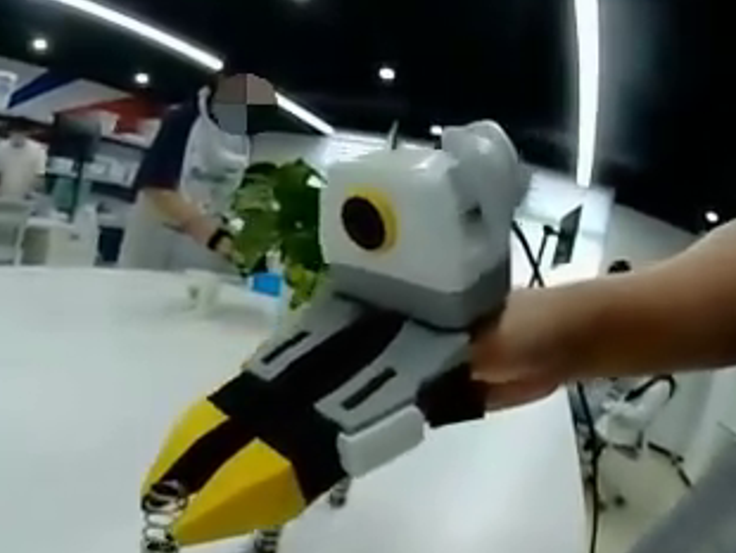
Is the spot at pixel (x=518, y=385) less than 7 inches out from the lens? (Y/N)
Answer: N
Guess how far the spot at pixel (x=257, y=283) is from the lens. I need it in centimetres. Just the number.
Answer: 149.7
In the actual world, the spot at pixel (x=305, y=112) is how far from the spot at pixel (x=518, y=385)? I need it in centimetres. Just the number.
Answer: 573.5
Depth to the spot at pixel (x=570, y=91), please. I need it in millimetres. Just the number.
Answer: 3886
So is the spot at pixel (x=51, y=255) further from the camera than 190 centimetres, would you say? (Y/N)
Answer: Y
